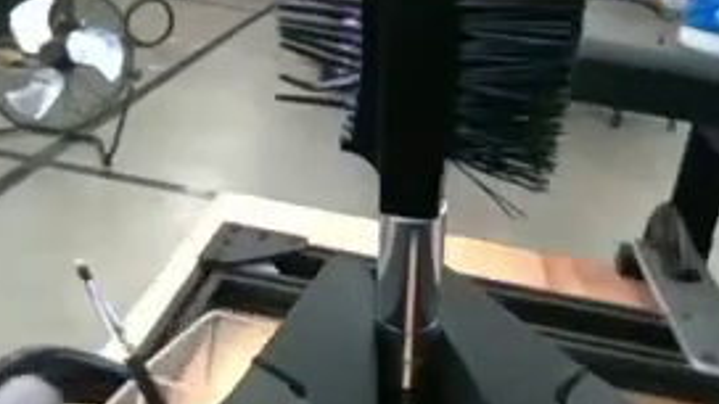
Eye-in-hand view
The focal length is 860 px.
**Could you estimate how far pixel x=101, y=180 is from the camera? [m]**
Depth: 2.741 m.

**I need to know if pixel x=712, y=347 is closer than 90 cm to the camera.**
Yes

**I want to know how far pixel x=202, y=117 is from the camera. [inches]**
Looks like 134.4 in.

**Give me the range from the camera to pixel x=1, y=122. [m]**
About 3.024 m.

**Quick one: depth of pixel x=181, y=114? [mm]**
Roughly 3408 mm from the viewpoint.

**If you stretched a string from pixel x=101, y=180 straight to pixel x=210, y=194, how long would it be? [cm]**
35.4 cm or so.

